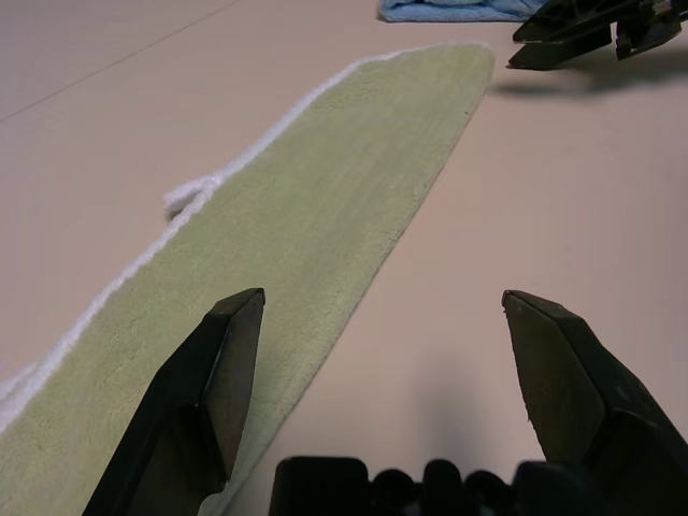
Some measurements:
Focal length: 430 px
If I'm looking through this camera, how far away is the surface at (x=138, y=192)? 0.278 m
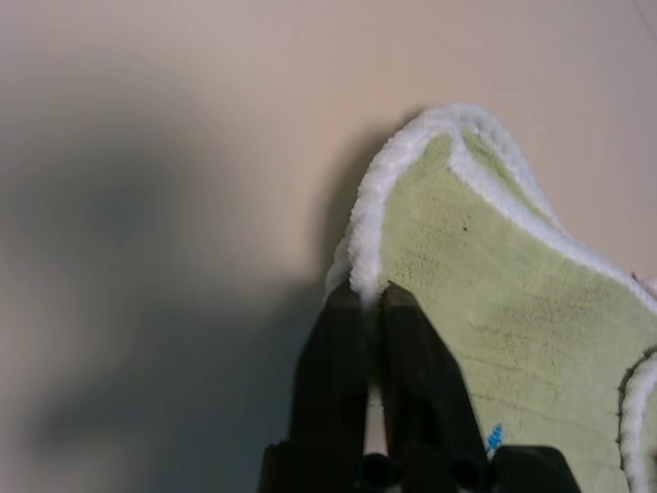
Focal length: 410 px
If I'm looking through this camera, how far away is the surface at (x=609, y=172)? 0.263 m
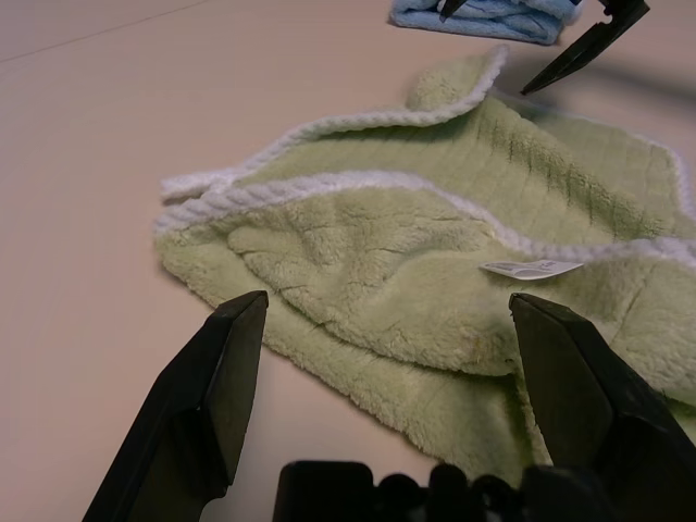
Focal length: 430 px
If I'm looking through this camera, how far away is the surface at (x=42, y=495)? 0.131 m
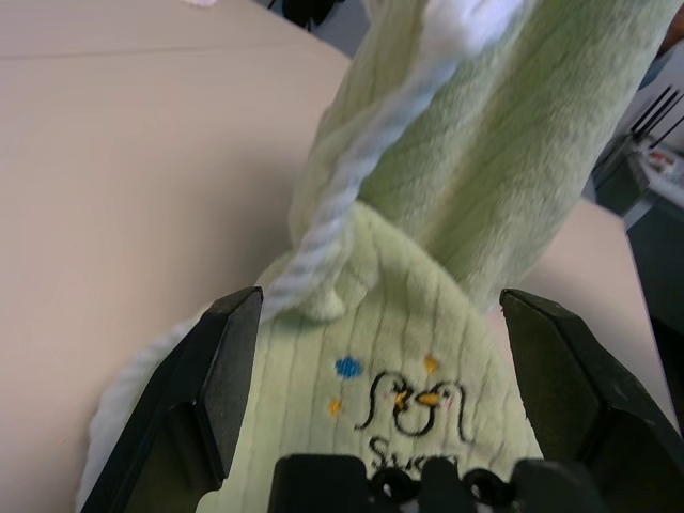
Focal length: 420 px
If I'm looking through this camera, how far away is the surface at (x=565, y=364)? 0.087 m
